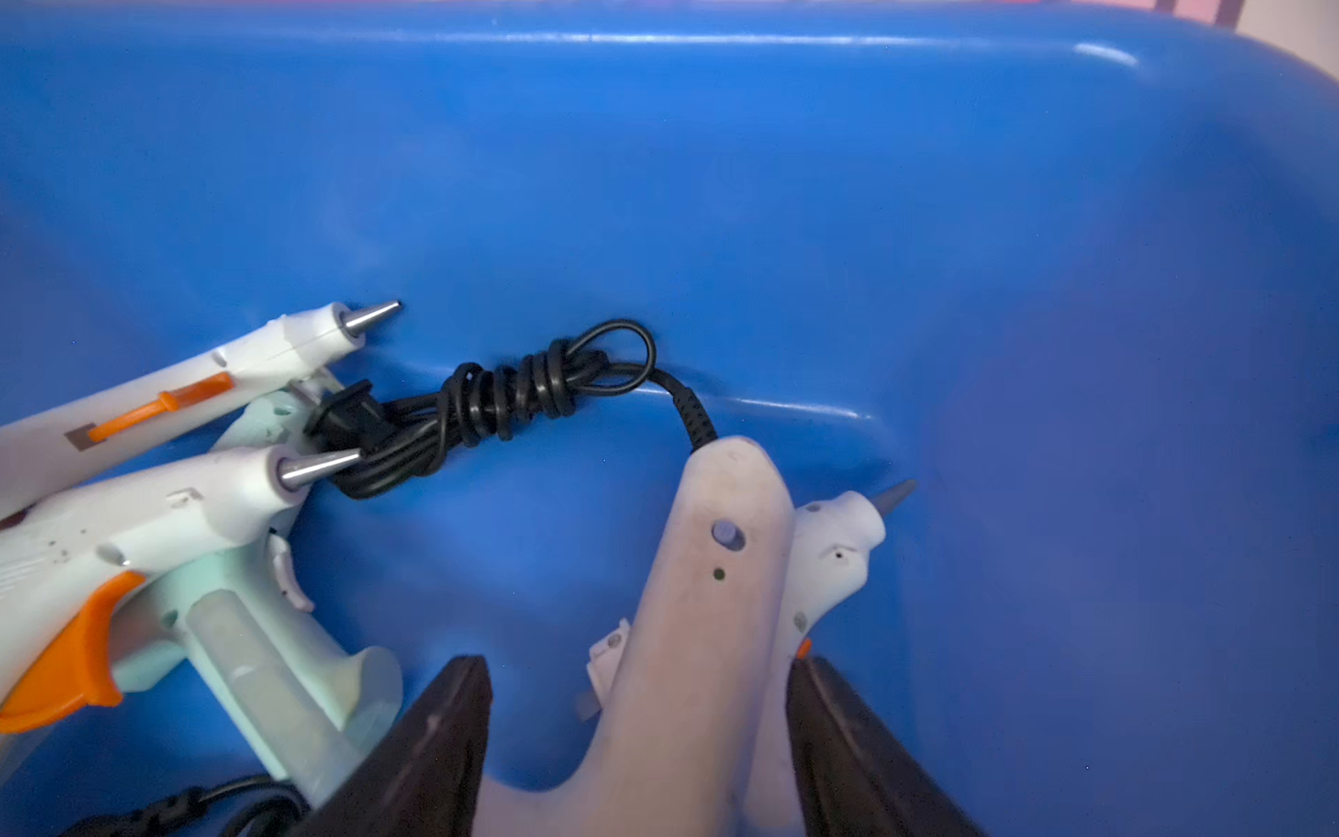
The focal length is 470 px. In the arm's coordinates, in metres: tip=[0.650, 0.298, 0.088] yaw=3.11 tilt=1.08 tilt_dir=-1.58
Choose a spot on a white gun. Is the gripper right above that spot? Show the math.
White gun: pixel (695, 615)
Spot straight below the gripper: (652, 695)
Error right in the image ≈ 0.012 m
Error up in the image ≈ 0.015 m
Image right, in the arm's axes = (cos(yaw), sin(yaw)) = (cos(3.11), sin(3.11)) = (-1.000, 0.032)
Image up, in the arm's axes = (-sin(yaw), cos(yaw)) = (-0.032, -1.000)
Move = error right × image right + error up × image up = 0.012 × (-1.000, 0.032) + 0.015 × (-0.032, -1.000) = (-0.012, -0.015) m
New position = tip + move = (0.650, 0.298) + (-0.012, -0.015) = (0.638, 0.283) m
Distance to move = √((-0.012)² + (-0.015)²) = 0.019 m
Lined up (within 0.02 m)? 0.019 < 0.02, so yes
